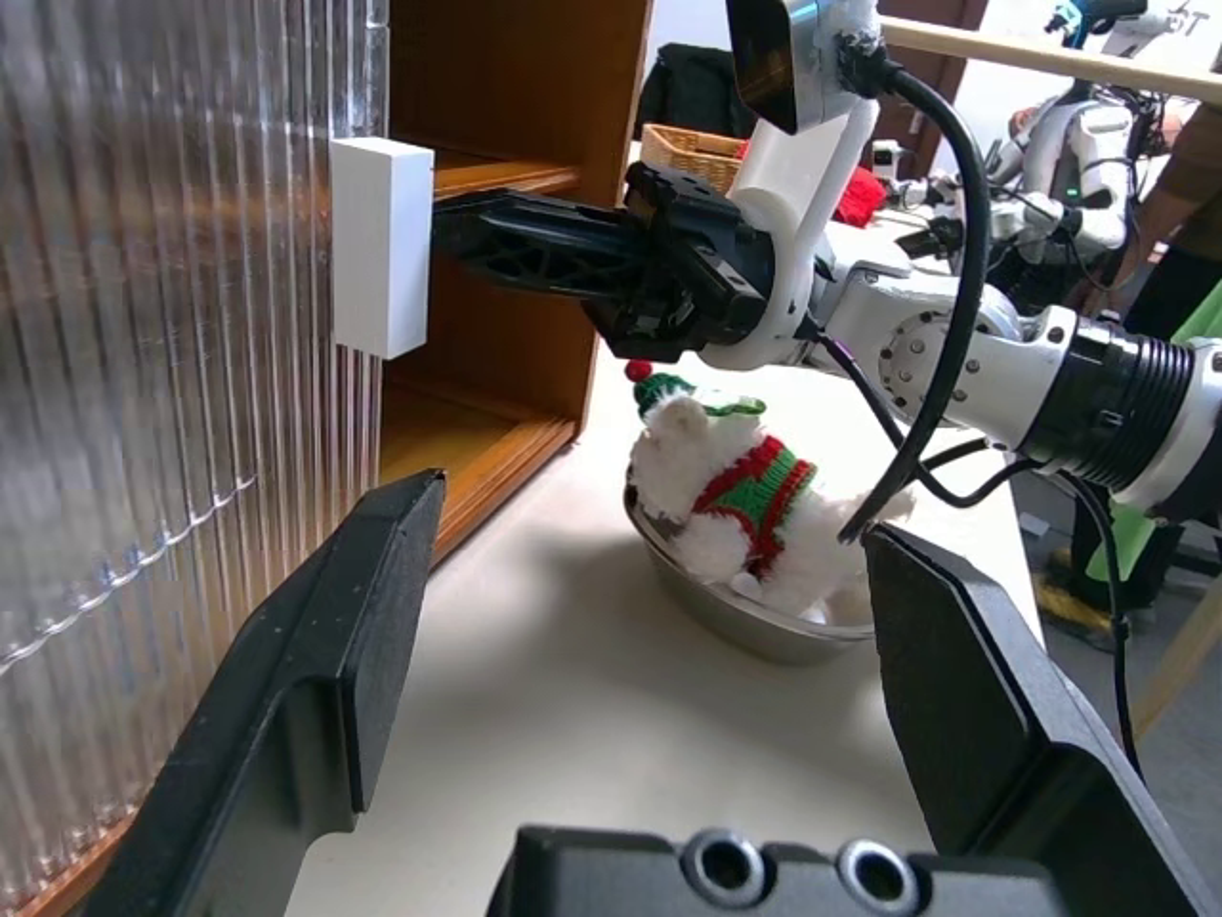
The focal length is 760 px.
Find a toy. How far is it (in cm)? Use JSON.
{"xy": [715, 476], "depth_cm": 36.0}
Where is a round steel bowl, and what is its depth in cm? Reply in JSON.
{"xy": [778, 639], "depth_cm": 33.6}
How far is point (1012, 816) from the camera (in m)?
0.072
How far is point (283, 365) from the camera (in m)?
0.208
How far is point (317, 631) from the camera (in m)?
0.069
